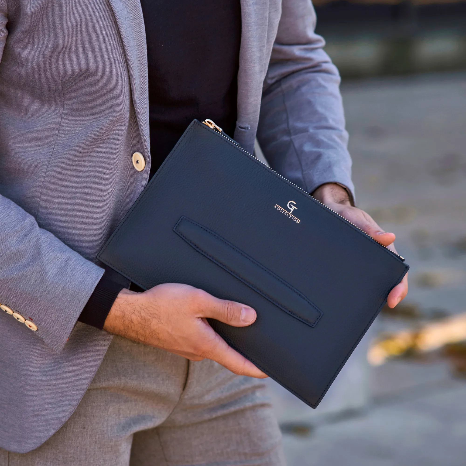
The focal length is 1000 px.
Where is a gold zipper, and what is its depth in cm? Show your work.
Pixel: (231, 140)
Edge pixels: (203, 121), (403, 261)
Size in the image = sqrt((403 - 203)^2 + (261 - 121)^2) = 244 px
True size ≈ 27.6 cm
Distance from the camera = focal length * true size / size in the image = 1000 * 27.6 / 244 = 113.1 cm
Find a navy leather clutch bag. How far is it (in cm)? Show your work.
Pixel: (258, 257)
Edge pixels: (151, 180), (361, 334)
Size in the image = sqrt((361 - 151)^2 + (334 - 180)^2) = 260 px
True size ≈ 28.9 cm
Distance from the camera = focal length * true size / size in the image = 1000 * 28.9 / 260 = 111.2 cm
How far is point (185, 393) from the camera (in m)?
1.217
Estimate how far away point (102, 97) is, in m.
1.080
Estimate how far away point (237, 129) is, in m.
1.246
